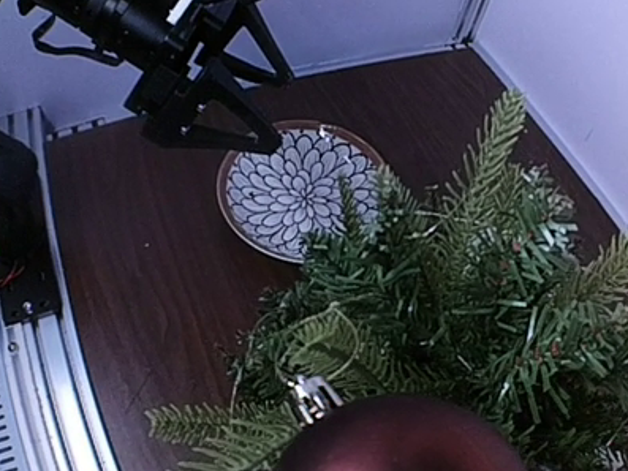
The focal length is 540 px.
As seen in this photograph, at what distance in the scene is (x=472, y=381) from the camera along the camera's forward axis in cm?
18.8

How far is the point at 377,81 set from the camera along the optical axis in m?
0.781

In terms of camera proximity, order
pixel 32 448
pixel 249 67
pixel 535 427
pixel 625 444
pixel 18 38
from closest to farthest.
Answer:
pixel 535 427 < pixel 625 444 < pixel 249 67 < pixel 32 448 < pixel 18 38

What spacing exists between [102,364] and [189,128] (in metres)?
0.306

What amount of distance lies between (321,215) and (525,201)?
45.3 cm

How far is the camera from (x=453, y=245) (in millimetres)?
207

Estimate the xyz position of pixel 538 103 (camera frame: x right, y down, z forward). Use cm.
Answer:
(36.2, -21.5, 79.9)

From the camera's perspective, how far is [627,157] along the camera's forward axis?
0.670 m

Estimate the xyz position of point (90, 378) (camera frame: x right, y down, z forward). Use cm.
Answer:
(-22.9, 14.4, 50.4)

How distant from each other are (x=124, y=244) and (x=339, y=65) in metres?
0.432

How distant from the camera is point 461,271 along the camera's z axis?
0.199 m

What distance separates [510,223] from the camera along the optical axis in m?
0.187

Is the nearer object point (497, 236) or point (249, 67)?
point (497, 236)

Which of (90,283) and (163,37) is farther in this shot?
(90,283)

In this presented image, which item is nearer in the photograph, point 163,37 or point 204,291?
point 163,37

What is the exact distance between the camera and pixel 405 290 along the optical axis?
0.688 ft

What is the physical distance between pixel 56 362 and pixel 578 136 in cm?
76.9

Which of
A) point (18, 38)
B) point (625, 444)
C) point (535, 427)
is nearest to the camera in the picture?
point (535, 427)

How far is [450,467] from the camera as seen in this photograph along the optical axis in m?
0.073

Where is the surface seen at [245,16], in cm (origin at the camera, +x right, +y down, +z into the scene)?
(-5.2, -15.7, 36.5)

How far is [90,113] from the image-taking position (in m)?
0.732

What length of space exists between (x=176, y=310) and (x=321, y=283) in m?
0.363

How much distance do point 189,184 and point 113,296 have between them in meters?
0.169
